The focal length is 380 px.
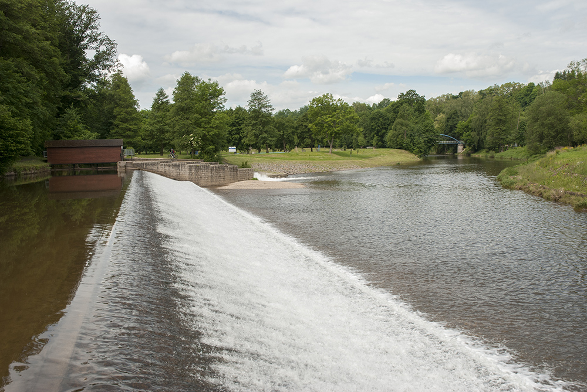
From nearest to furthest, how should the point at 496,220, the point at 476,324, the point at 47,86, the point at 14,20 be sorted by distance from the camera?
the point at 476,324
the point at 496,220
the point at 14,20
the point at 47,86

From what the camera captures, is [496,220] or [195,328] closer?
[195,328]

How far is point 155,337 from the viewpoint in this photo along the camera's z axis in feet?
15.3

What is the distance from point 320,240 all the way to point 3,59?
2937 cm

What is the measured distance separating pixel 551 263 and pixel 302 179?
31044 millimetres

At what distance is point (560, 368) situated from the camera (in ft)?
19.2

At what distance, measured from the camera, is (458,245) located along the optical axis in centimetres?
1274

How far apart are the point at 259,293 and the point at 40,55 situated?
3434cm

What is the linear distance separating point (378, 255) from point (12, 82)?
2907cm

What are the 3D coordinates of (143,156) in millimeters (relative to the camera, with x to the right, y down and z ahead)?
(-23452, -6150, 58906)

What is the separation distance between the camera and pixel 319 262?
10.8m

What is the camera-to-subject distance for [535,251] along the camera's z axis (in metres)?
12.0

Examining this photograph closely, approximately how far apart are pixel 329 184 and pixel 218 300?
2870 centimetres

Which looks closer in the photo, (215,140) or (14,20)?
(14,20)

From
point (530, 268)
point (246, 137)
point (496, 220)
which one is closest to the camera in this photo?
point (530, 268)

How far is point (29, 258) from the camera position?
785 cm

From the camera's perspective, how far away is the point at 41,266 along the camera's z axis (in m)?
7.20

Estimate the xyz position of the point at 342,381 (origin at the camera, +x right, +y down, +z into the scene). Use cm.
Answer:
(63, 239, 485)

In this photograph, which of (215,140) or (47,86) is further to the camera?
(215,140)

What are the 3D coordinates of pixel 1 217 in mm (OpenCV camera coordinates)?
(-9938, 719, 12820)

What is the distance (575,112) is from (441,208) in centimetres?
4876

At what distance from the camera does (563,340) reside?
22.0 feet

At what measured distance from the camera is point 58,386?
11.5 feet
